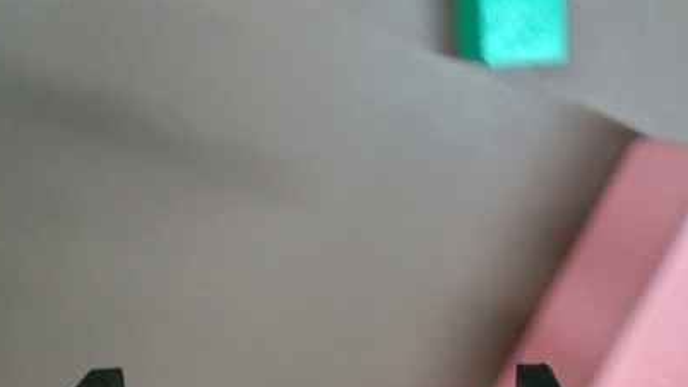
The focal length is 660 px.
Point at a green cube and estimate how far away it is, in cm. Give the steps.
Location: (510, 16)
Opposite edges: (456, 22), (565, 17)
Apparent size = sqrt((565 - 456)^2 + (22 - 17)^2) = 109 px
Actual size: about 6.3 cm
Distance from the camera = focal length * actual size / apparent size = 660 * 6.3 / 109 = 38.1 cm
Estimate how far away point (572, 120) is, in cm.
43.2
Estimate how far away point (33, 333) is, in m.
0.405
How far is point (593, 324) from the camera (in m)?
0.389
